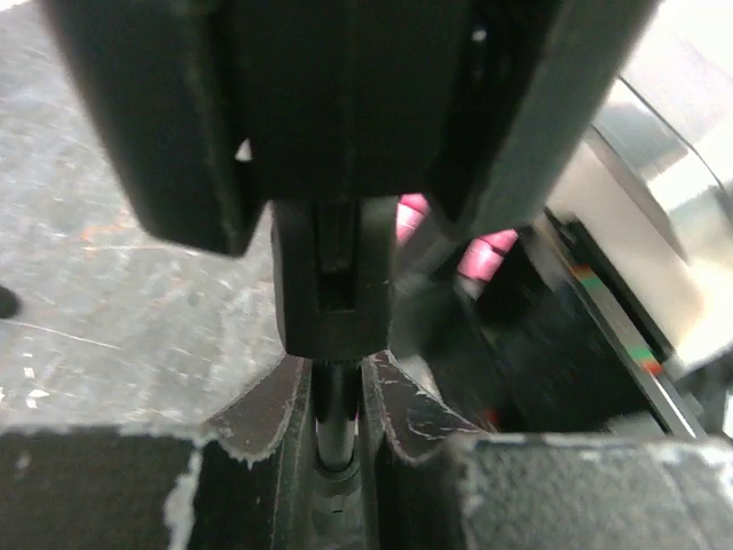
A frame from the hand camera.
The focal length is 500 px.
Camera distance of the thin stand post near 337,403? No need to be exact.
11 centimetres
the depth at the clip near 333,275? No need to be exact.
8 centimetres
Work out whether point 653,363 or point 47,97 is the more distant one.
Point 47,97
Is point 323,370 nearer the camera than point 599,276 is?
Yes
I need to know: is point 591,382 over 6 centimetres from the camera?
Yes
